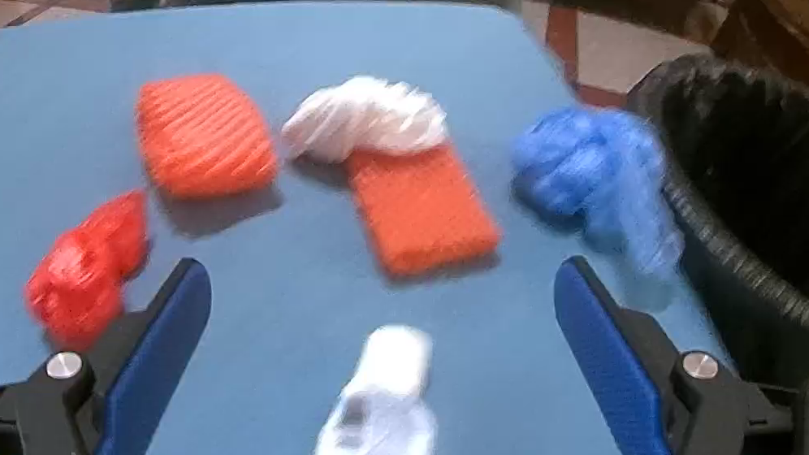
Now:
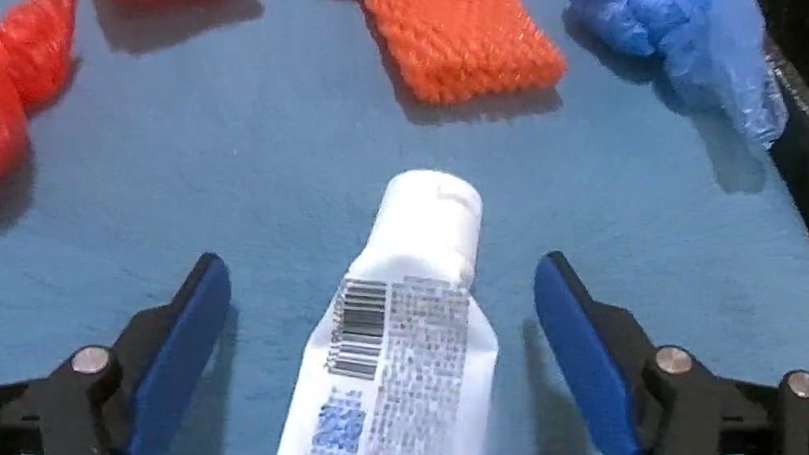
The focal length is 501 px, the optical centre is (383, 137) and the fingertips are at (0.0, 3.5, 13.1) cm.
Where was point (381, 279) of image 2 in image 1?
[363, 395]
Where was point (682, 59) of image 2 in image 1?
[598, 215]
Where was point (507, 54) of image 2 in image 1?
[457, 233]
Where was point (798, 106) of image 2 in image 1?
[697, 237]
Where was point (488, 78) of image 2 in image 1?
[443, 252]
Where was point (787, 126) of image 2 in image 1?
[683, 256]
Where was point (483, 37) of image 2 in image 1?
[440, 221]
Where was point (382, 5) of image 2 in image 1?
[369, 196]
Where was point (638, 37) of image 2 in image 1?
[564, 201]
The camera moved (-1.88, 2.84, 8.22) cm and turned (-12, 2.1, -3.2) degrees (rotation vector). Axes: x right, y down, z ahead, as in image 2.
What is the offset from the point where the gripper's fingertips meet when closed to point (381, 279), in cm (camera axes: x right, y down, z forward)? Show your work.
Match in image 1: (363, 395)
Lens distortion: too large to triangulate
Estimated depth ≈ 11.4 cm
Right of the camera = (x - centre x) · depth / focal length = (381 - 383) · 11.4 / 501 = 0.0 cm
Down from the camera = (y - centre y) · depth / focal length = (279 - 137) · 11.4 / 501 = 3.2 cm
Offset = (right, down, depth) - fingertips = (0.0, 3.2, 11.4) - (0.0, 3.5, 13.1) = (0.0, -0.3, -1.7) cm
Between the fingers? yes
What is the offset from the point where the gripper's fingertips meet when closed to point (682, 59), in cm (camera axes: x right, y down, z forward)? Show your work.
Match in image 1: (598, 215)
Lens distortion: too large to triangulate
Estimated depth ≈ 18.1 cm
Right of the camera ≈ 12.6 cm
Down from the camera ≈ -3.3 cm
Offset = (right, down, depth) - fingertips = (12.6, -3.3, 18.1) - (0.0, 3.5, 13.1) = (12.6, -6.8, 5.0) cm
Between the fingers? no
